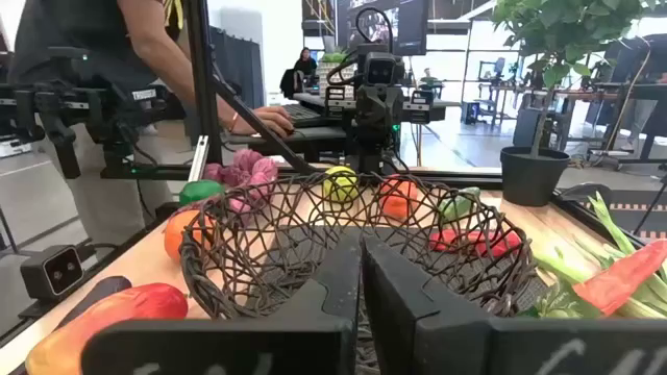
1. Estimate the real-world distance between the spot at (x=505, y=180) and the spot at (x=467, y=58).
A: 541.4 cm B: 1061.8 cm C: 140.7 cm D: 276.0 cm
A
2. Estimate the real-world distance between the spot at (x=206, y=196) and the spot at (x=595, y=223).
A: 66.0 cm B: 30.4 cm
A
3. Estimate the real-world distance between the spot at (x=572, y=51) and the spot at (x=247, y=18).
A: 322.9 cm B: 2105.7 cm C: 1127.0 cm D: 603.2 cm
D
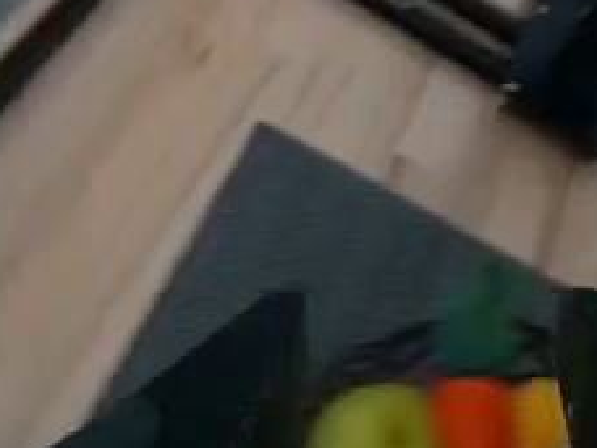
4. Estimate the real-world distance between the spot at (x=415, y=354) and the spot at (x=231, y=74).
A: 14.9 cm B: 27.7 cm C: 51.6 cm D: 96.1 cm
B
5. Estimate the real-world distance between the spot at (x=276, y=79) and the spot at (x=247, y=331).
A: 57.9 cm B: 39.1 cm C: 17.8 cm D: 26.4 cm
A
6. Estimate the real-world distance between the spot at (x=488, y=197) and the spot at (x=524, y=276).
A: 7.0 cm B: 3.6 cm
A
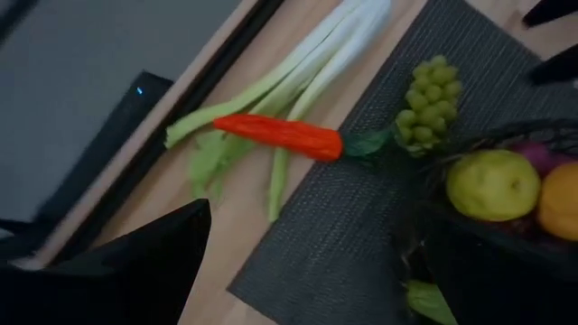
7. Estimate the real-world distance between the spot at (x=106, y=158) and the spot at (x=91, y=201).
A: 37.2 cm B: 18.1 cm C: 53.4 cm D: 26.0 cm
A
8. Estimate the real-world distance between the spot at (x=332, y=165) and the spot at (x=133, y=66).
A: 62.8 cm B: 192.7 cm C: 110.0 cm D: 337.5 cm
C
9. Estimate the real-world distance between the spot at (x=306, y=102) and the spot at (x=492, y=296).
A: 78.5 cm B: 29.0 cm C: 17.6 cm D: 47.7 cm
B
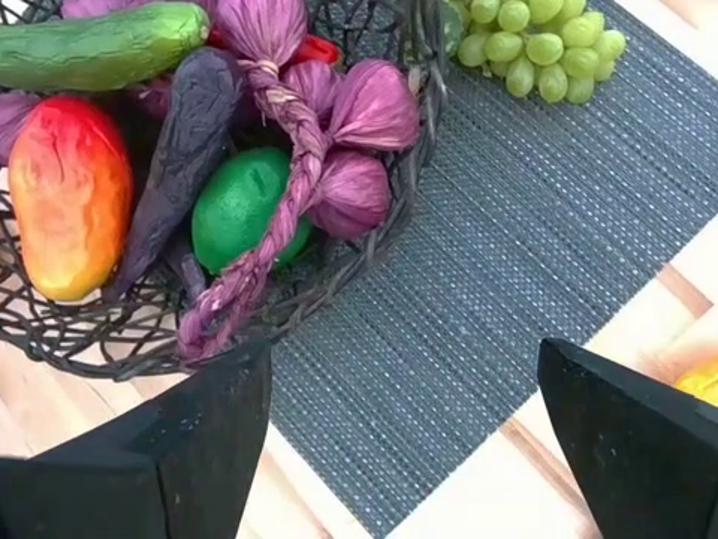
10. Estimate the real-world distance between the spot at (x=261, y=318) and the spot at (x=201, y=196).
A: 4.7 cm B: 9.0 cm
B
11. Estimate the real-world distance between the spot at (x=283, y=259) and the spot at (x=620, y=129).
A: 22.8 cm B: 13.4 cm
A
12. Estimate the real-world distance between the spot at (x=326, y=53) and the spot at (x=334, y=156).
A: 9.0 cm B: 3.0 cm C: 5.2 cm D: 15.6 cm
A
